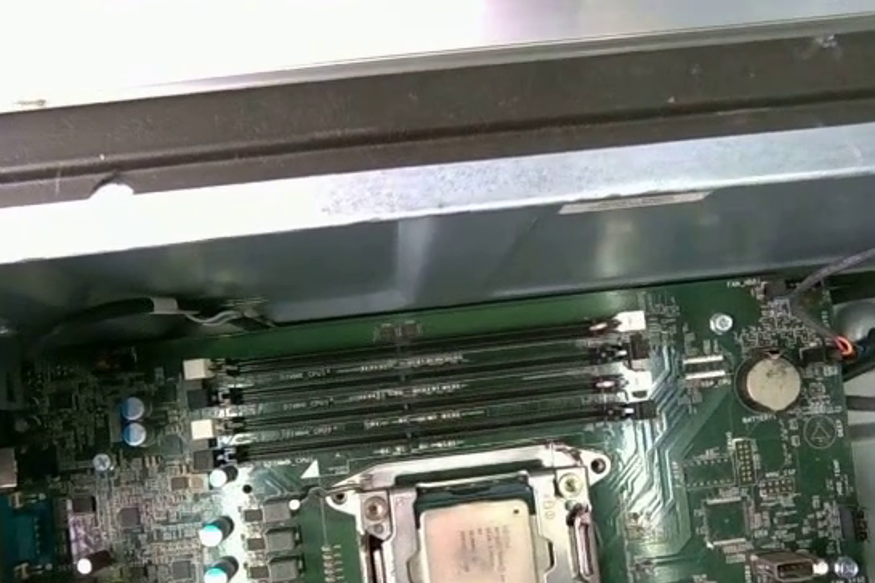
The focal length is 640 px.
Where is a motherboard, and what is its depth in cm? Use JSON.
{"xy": [620, 466], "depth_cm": 23.0}
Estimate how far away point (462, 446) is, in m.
0.228
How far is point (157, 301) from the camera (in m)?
0.182
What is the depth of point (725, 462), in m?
0.232
